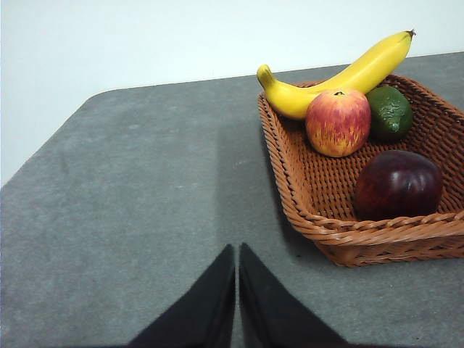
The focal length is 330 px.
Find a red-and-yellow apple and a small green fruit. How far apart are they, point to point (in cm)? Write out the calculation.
Red-and-yellow apple: pixel (338, 122), depth ~ 33.8 cm
Small green fruit: pixel (390, 112), depth ~ 35.7 cm
Offset across the image ~ 6.3 cm
Depth offset = 35.7 - 33.8 = 1.9 cm
Total distance = sqrt(offset across the image**2 + depth offset**2) = sqrt(6.3**2 + 1.9**2) = 6.6 cm
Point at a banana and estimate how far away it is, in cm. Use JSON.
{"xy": [343, 74], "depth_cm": 40.2}
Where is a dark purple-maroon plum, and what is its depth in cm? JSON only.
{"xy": [397, 185], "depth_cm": 24.5}
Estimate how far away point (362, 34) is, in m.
0.675
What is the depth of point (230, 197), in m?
0.346
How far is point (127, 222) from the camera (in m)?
0.327
